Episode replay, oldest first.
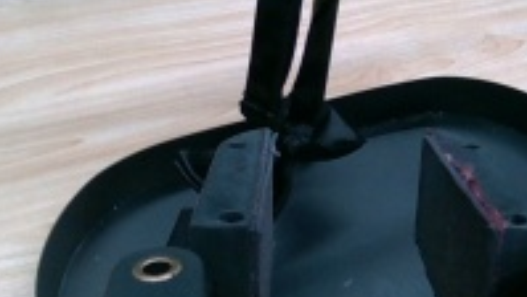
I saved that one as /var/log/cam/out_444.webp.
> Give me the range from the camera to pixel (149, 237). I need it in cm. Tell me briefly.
Roughly 29.2 cm from the viewpoint.
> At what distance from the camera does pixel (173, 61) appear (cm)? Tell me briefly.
Around 39.7 cm.
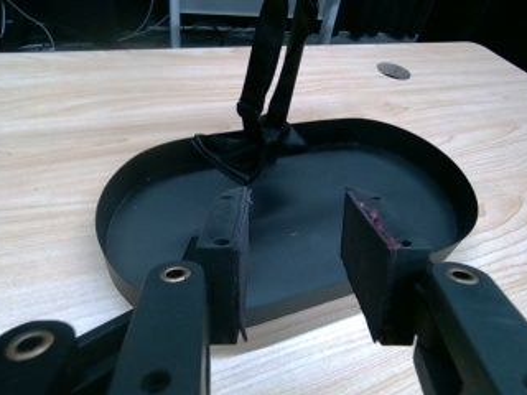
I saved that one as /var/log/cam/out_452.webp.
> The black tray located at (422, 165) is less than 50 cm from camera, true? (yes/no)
Yes.
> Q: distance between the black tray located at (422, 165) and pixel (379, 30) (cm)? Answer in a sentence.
They're about 231.0 cm apart.
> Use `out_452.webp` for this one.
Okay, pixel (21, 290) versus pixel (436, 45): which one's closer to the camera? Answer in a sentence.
The nearer one is pixel (21, 290).
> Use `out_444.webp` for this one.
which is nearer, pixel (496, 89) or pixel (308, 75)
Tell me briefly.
Pixel (308, 75), I think.
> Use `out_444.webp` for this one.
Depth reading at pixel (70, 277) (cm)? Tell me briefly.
About 27.5 cm from the camera.
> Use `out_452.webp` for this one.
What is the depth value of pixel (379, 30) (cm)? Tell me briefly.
231.3 cm from the camera.
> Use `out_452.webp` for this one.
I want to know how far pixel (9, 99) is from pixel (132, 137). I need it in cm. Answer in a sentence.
The distance is about 12.9 cm.
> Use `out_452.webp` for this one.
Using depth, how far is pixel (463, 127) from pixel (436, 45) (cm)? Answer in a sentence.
They're about 25.4 cm apart.
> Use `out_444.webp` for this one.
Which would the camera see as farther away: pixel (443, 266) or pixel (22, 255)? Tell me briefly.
pixel (22, 255)
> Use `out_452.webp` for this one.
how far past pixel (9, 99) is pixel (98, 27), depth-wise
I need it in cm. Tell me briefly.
By about 116.5 cm.
